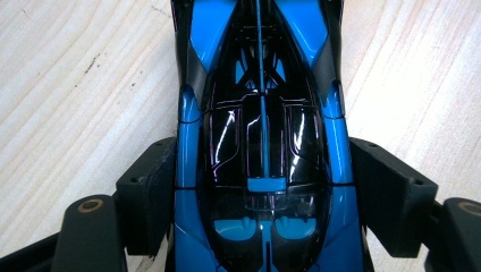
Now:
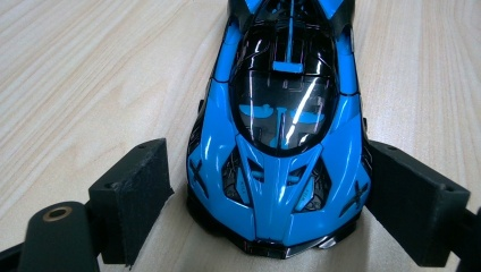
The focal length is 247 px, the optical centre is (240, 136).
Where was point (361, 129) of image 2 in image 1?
moved
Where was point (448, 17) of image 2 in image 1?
out of view
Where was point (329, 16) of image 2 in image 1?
moved
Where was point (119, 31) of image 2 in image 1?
out of view
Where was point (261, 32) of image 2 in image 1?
moved
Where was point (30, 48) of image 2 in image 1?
out of view
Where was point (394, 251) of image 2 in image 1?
out of view
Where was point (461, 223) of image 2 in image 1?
on the gripper
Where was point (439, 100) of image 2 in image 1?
out of view
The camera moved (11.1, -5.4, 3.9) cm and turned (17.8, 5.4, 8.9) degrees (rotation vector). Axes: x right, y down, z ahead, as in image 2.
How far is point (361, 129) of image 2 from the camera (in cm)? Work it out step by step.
In image 1: it moved, so can't triangulate
Estimated depth ≈ 8.4 cm
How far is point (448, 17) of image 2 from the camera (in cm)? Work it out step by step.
In image 1: out of view, so can't triangulate
Estimated depth ≈ 15.8 cm
